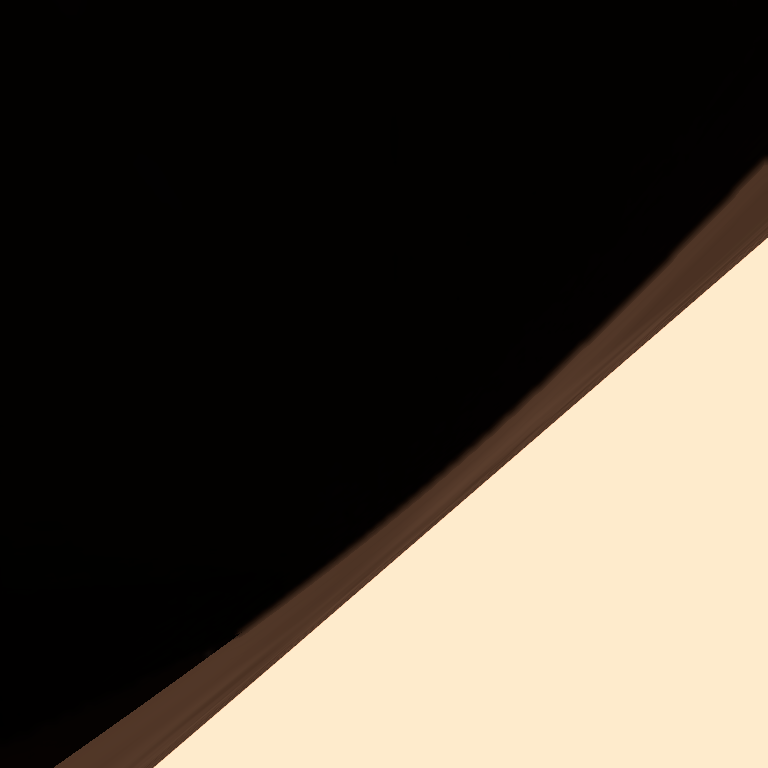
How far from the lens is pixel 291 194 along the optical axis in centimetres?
10.8

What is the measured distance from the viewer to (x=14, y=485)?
12.1cm

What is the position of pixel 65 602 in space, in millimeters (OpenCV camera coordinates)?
(-238, 164, 202)

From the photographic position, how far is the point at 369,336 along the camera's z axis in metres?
0.199

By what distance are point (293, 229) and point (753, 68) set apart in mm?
502

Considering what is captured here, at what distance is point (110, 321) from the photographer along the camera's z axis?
10.1 centimetres

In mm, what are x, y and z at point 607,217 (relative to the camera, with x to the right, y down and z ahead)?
(255, -190, 308)

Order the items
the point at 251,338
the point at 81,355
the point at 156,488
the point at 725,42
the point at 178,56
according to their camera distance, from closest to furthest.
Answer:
the point at 178,56 < the point at 81,355 < the point at 251,338 < the point at 156,488 < the point at 725,42

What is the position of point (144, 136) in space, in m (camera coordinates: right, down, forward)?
(-0.068, -0.070, 0.077)

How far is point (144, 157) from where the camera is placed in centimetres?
7.9

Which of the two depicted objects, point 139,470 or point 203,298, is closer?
point 203,298

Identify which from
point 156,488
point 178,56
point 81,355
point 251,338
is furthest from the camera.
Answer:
point 156,488

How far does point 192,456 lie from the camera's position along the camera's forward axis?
0.176 m

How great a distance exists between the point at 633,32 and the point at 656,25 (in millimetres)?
24

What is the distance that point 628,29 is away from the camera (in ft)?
0.489

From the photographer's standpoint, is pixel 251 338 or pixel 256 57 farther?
pixel 251 338

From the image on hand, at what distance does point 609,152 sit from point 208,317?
0.324 m

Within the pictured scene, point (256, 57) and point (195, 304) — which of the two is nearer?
point (256, 57)

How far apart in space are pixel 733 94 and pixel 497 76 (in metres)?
0.389

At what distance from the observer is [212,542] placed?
0.278 meters

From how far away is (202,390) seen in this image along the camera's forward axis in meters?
0.146

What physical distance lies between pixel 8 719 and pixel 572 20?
72.2cm

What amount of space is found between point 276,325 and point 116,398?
0.077 metres
